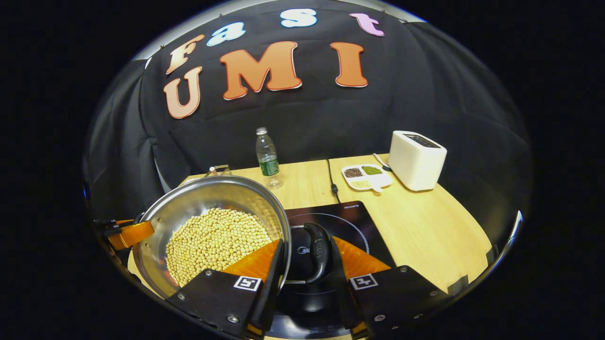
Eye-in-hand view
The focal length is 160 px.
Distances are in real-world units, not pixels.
point-to-point distance point 361,243–point 347,275: 20.5 cm
nearer of point 255,136 and point 311,95: Point 311,95
additional distance point 269,156 beyond point 213,186: 22.0 cm
proximity winner point 361,243 vs point 347,275: Point 347,275
point 178,130 z-depth: 64.3 cm
point 255,136 distance from point 213,186: 47.9 cm
spatial distance point 269,156 to point 178,130: 70.3 cm
